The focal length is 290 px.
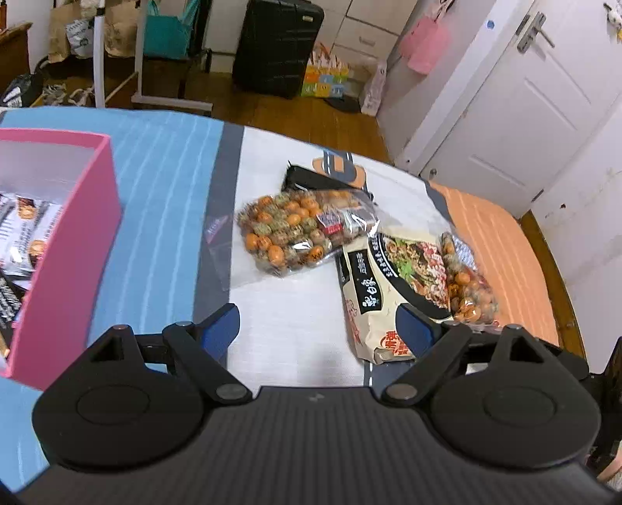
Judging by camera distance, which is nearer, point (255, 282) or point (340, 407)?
point (340, 407)

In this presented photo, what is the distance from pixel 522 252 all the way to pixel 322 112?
49.51 inches

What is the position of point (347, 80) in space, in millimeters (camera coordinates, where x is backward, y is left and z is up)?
(-1557, -203, 954)

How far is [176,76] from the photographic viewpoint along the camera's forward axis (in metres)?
1.173

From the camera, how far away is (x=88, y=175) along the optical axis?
16.4 cm

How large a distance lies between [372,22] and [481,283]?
157.1 centimetres

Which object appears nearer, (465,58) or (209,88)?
(465,58)

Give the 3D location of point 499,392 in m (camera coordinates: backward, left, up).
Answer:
(-0.050, -0.043, -0.035)

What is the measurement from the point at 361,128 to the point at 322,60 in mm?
449

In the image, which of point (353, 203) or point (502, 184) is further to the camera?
point (502, 184)

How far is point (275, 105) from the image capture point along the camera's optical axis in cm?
134.2

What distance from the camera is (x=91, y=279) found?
0.640 ft

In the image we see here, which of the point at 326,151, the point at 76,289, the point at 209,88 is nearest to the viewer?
the point at 76,289

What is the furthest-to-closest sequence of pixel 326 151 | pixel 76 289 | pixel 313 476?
pixel 326 151 > pixel 76 289 > pixel 313 476

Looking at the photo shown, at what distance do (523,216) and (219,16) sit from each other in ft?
7.088

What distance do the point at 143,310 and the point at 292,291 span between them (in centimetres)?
14.5

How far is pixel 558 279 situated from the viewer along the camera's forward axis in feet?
3.961

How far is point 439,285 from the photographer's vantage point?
11.18 inches

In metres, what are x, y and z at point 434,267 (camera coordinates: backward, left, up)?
(-0.303, -0.133, -0.031)

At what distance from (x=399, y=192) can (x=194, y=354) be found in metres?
0.417

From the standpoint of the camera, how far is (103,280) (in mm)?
220

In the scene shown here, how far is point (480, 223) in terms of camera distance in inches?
18.31

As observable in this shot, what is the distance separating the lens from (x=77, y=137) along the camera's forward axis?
0.594ft
